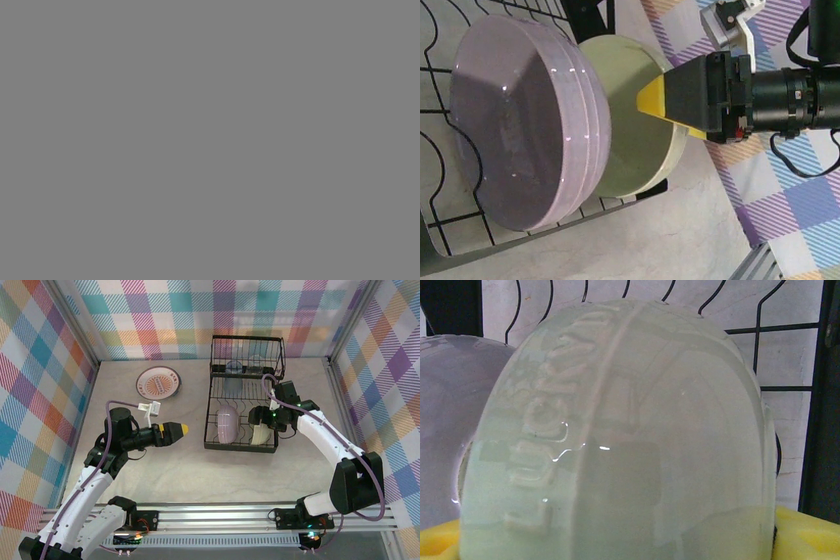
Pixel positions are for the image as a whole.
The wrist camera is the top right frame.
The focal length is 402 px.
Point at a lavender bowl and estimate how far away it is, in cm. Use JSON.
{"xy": [519, 124], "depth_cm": 33.7}
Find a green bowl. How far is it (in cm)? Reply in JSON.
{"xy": [631, 129], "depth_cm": 39.3}
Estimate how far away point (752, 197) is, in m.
0.840
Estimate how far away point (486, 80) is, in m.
0.321
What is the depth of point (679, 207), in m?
0.612
